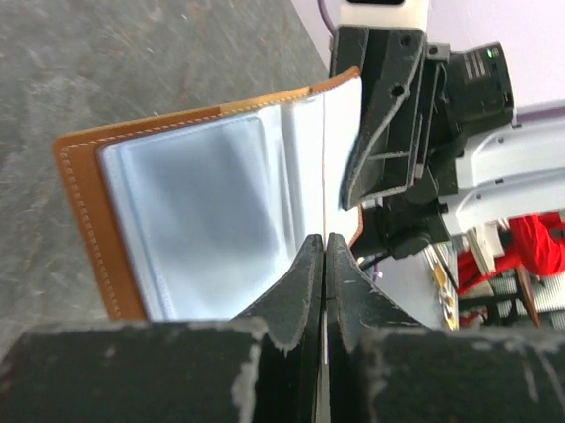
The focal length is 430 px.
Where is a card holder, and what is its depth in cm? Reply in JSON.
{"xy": [249, 141], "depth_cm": 16.7}
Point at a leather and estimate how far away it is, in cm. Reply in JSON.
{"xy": [76, 148], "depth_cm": 13.8}
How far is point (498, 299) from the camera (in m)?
3.50
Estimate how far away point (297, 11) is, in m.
0.68
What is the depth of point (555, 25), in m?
0.64
